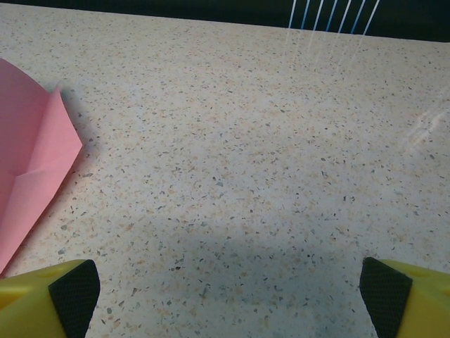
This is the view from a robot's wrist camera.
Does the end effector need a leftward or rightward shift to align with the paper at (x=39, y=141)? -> Left.
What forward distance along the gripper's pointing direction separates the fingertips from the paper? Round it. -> 14 cm.
